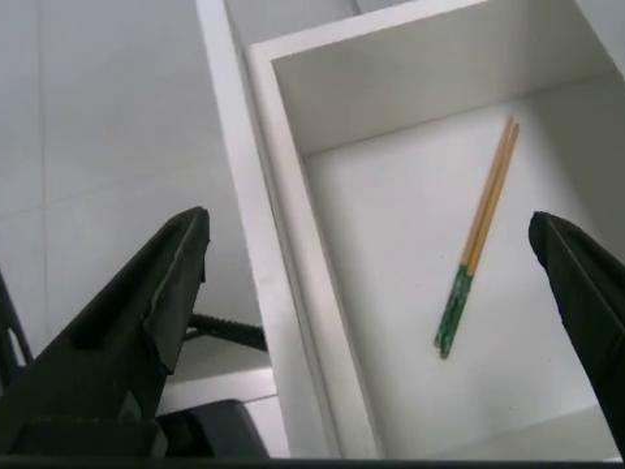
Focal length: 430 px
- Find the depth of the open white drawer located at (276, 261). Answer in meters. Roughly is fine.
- 0.21 m
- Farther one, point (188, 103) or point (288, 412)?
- point (188, 103)
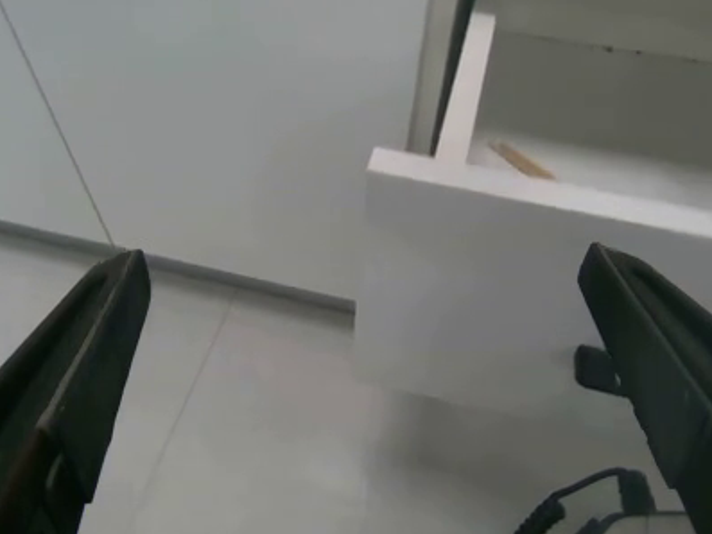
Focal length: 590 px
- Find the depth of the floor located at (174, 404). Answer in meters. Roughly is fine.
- 0.79 m
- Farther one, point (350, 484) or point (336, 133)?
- point (350, 484)
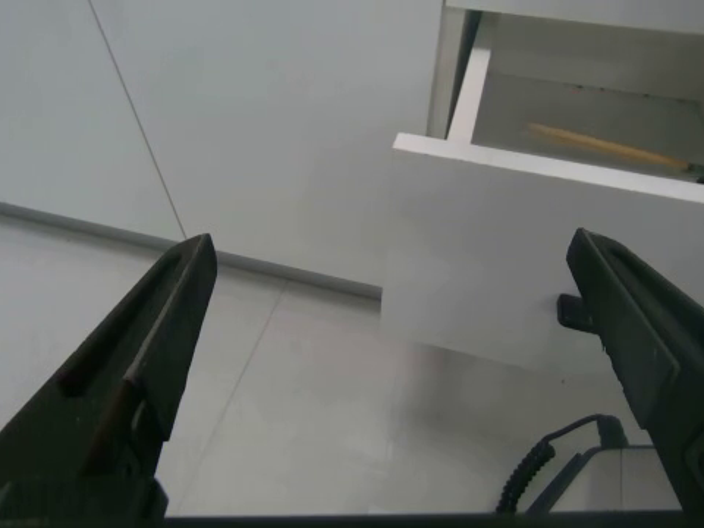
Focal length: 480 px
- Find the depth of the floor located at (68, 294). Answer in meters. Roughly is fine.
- 0.90 m
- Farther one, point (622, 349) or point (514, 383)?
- point (514, 383)
